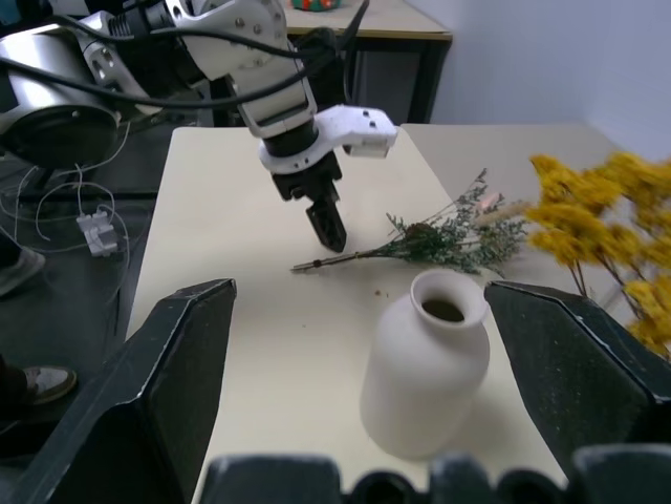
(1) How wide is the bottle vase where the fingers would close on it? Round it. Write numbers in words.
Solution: eight centimetres
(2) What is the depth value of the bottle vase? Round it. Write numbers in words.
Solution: twenty-six centimetres
